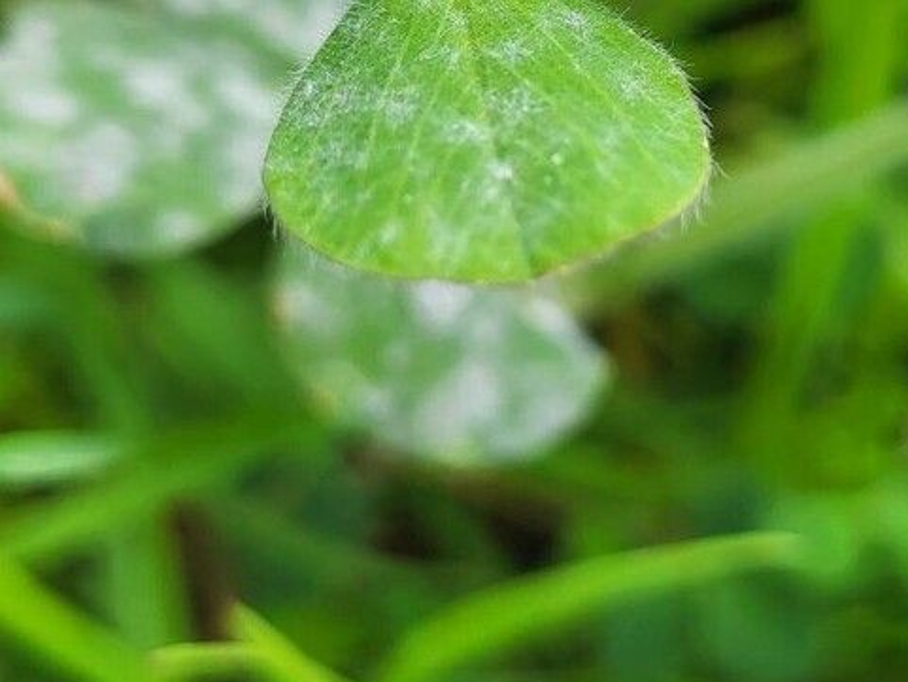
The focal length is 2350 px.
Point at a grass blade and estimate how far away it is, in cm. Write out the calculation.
Pixel: (561, 605)
Opposite edges: (384, 669), (791, 537)
Size in pixels = sqrt((791 - 384)^2 + (669 - 537)^2) = 428 px
True size ≈ 2.1 cm
Distance = focal length * true size / size in pixels = 2350 * 2.1 / 428 = 11.5 cm
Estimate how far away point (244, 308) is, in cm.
14.4
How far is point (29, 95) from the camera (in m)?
0.13
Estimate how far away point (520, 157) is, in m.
0.09
